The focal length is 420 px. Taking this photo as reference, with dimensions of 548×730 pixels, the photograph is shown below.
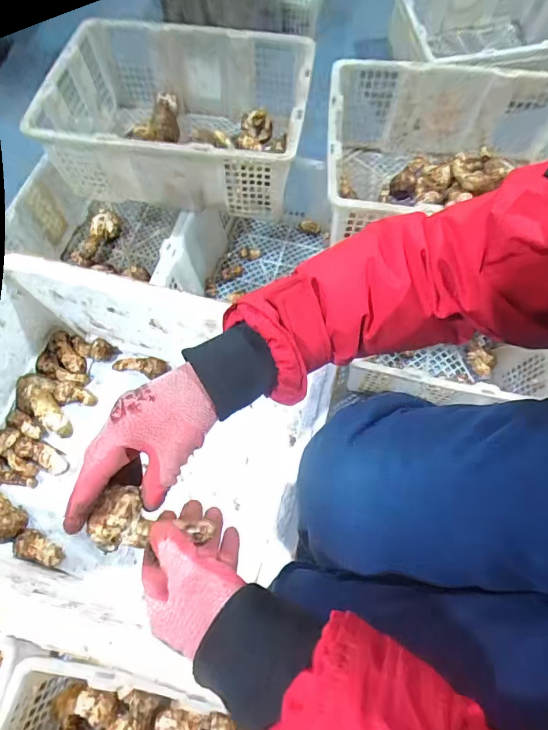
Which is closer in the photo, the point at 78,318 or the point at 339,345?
the point at 339,345

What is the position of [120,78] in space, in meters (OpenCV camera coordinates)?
(-0.337, -0.629, 0.916)

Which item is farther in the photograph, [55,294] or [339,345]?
[55,294]

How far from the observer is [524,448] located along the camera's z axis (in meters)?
0.310

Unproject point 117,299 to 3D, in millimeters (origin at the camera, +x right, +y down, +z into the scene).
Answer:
(-234, -98, 623)

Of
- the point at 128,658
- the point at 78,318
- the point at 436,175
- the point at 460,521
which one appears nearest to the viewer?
the point at 460,521

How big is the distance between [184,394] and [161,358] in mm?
468

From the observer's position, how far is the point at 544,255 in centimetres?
26.4

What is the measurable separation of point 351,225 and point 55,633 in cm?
66.8

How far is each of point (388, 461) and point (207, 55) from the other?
0.933 metres

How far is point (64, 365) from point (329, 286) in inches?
23.43

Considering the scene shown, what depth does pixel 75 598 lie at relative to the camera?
500 mm

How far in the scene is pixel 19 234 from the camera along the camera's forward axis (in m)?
0.845

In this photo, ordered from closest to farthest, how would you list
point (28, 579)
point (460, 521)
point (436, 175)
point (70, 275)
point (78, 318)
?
point (460, 521), point (28, 579), point (70, 275), point (78, 318), point (436, 175)

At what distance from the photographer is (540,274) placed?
273 mm

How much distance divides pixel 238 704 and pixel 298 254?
881 millimetres

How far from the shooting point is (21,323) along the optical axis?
0.696m

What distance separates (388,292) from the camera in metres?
0.340

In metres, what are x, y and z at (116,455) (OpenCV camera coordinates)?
(-0.116, 0.067, 0.307)

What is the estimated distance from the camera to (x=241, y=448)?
0.709 m

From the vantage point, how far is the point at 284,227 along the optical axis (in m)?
1.000

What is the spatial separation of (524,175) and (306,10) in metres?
1.367
